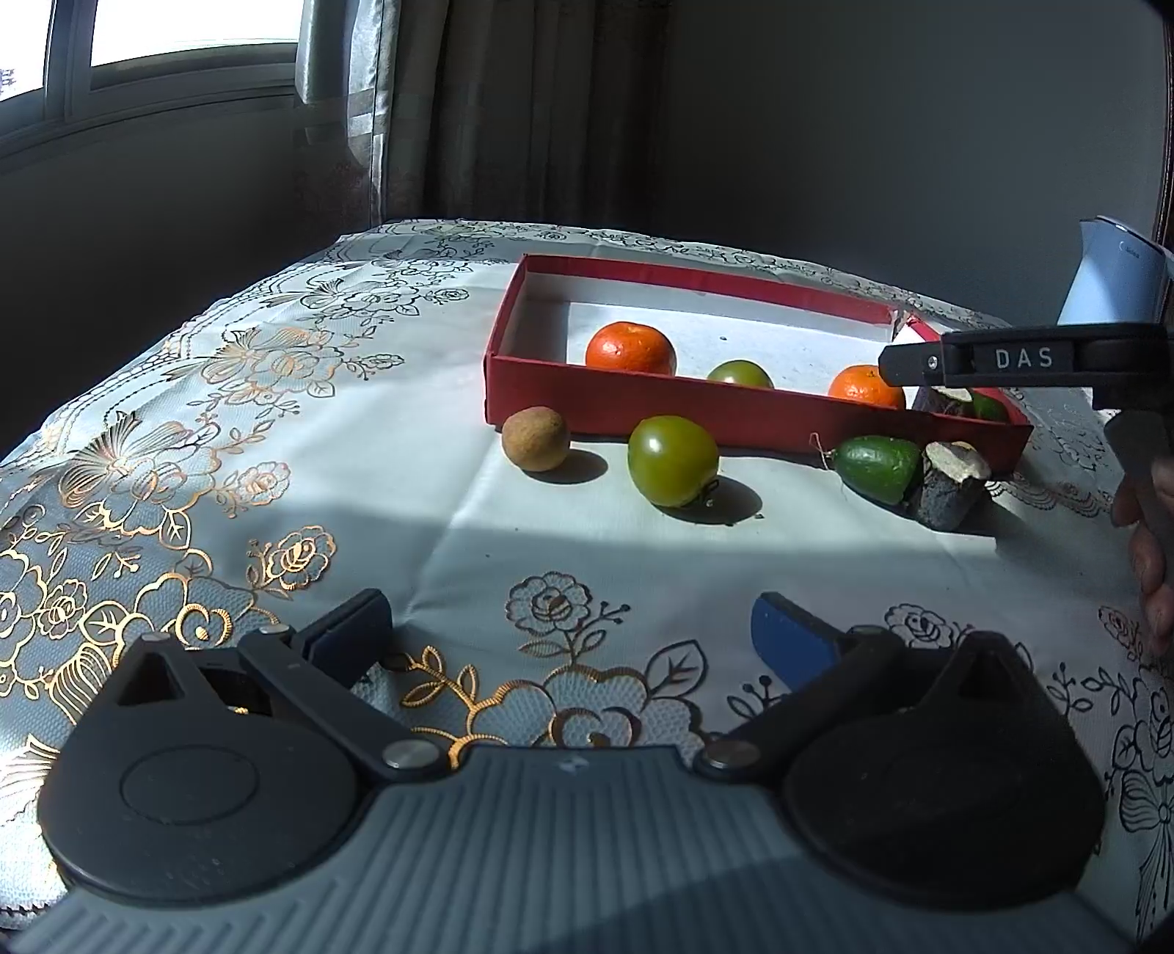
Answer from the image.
Question: Width of the green fruit at (670, 452) please.
Answer: 33 mm.

Question: When you look at this picture and think about how far things are from the camera, which would you say is nearer, the brown round fruit at (536, 439) or the red box?
Answer: The brown round fruit.

Question: Judging by the image, how wide do you think the brown round fruit at (536, 439) is?
Answer: 26 mm.

